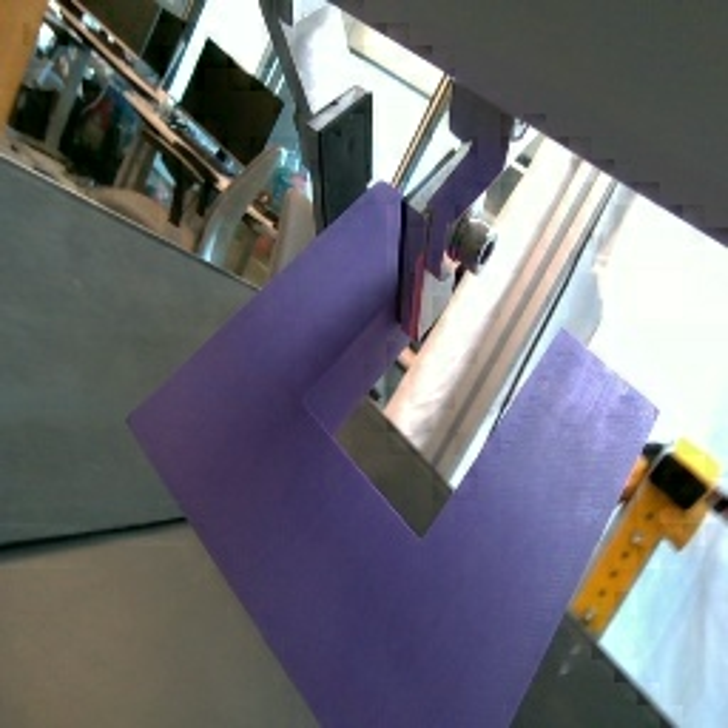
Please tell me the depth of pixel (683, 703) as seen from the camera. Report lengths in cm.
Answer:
around 45.7 cm
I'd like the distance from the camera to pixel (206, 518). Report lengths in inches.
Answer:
around 4.0 in
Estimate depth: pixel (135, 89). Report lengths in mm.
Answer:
around 3262 mm
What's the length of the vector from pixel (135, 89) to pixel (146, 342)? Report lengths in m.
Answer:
around 3.536 m
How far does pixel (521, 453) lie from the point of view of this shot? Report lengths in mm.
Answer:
around 108 mm
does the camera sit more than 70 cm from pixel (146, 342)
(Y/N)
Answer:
N
